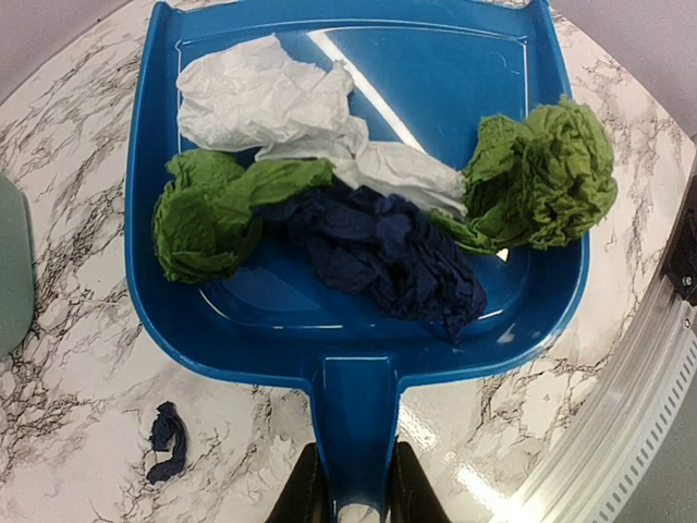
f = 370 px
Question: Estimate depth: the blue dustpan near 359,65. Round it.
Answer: 9 centimetres.

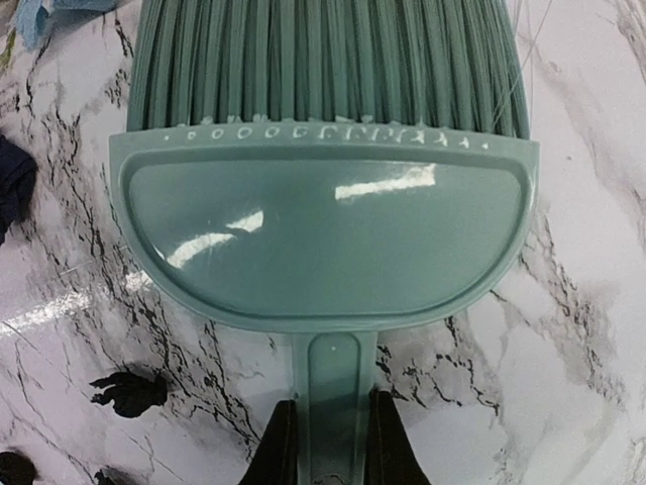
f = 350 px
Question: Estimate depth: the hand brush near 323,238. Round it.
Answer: 9 centimetres.

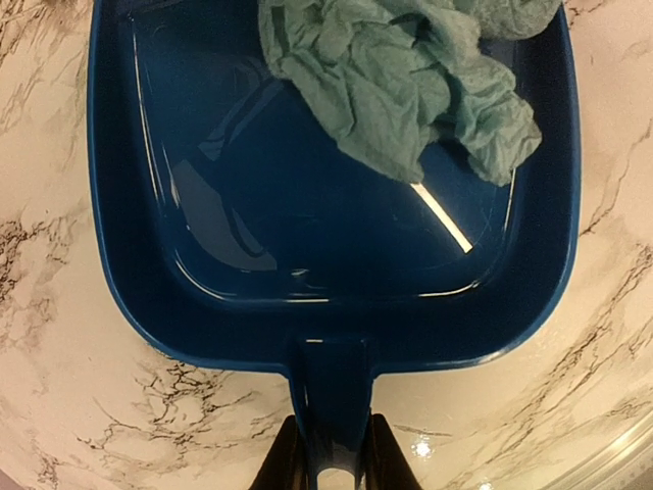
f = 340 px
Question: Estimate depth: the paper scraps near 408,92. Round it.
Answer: 6 centimetres.

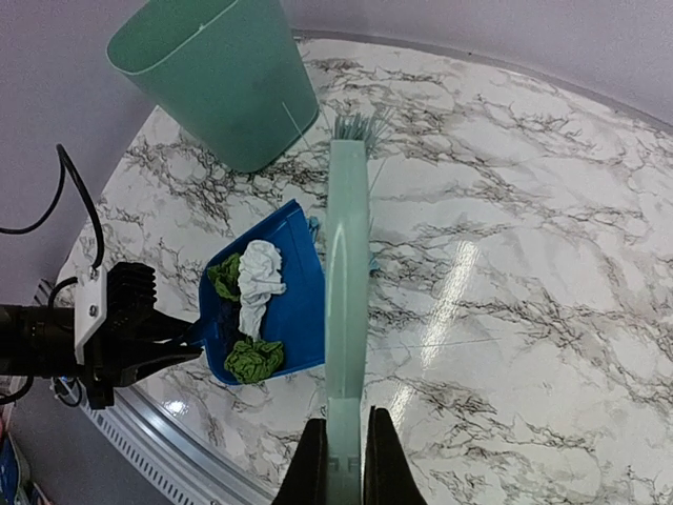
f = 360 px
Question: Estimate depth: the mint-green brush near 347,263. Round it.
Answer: 8 centimetres.

